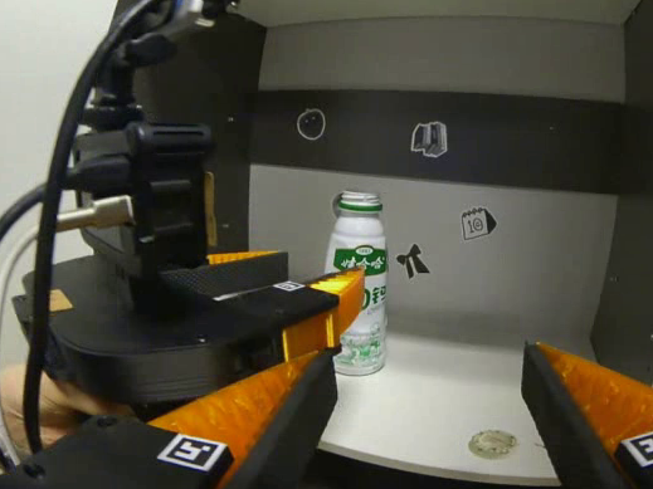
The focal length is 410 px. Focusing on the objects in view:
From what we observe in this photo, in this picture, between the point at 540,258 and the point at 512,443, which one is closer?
the point at 512,443

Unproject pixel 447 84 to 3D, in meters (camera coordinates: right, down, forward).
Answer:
(0.133, -0.205, 0.405)

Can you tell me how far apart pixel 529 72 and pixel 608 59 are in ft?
0.32

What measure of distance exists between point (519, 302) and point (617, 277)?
0.13 metres

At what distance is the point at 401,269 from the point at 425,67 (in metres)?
0.28

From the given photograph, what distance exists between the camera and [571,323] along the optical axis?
0.41m

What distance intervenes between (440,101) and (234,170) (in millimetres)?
291

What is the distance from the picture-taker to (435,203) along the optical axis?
1.464 feet

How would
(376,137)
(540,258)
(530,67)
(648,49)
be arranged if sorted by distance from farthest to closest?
(376,137)
(540,258)
(530,67)
(648,49)

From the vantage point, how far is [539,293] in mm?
418

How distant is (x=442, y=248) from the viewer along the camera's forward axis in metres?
0.46

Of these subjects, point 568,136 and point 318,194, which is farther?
point 318,194

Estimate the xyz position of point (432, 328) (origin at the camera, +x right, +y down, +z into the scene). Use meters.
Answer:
(0.124, 0.121, 0.475)

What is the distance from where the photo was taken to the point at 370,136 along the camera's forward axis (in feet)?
1.52

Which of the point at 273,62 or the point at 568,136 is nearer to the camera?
the point at 568,136

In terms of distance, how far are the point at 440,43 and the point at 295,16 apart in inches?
7.92

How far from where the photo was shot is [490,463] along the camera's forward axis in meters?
0.24

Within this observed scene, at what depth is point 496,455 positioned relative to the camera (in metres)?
0.25

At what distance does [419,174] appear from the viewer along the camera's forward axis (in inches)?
17.56

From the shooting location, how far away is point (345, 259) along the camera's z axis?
34.5cm

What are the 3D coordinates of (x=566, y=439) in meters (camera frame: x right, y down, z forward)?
(0.061, 0.067, 0.086)

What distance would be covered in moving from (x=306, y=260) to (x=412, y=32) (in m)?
0.36

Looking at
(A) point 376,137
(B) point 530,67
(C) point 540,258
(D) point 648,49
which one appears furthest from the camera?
(A) point 376,137
